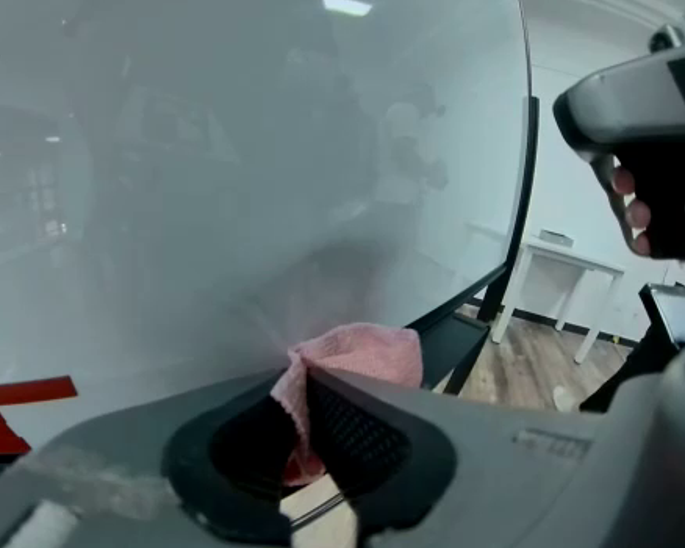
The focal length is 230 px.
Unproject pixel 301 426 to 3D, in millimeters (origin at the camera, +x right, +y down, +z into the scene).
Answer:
(-16, 70, 98)

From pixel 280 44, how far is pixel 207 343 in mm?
124

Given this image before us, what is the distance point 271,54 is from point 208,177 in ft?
0.175

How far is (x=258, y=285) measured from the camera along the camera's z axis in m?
0.095

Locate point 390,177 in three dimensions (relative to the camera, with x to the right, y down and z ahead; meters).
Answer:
(0.028, -0.054, 0.129)

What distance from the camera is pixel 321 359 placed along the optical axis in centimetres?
12.0

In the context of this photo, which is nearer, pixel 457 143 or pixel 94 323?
pixel 94 323

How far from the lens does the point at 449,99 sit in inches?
5.87

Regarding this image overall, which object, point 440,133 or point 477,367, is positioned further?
point 477,367

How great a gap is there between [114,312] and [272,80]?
4.09 inches

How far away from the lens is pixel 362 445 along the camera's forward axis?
74 millimetres

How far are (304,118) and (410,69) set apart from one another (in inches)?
3.50

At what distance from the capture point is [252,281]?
0.092m

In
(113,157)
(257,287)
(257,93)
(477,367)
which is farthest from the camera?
(477,367)

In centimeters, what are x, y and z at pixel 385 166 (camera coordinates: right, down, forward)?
(2.5, -5.8, 12.3)

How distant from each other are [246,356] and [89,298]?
69mm

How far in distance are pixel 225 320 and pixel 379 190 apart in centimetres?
10.1

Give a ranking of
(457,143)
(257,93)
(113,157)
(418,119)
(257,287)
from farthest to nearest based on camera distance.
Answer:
(457,143)
(418,119)
(257,287)
(257,93)
(113,157)

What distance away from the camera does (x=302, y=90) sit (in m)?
0.077

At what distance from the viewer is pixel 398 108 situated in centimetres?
11.6

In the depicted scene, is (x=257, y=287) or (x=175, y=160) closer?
(x=175, y=160)

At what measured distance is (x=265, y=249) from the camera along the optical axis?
3.62 inches

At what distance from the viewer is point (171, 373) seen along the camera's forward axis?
0.257 ft
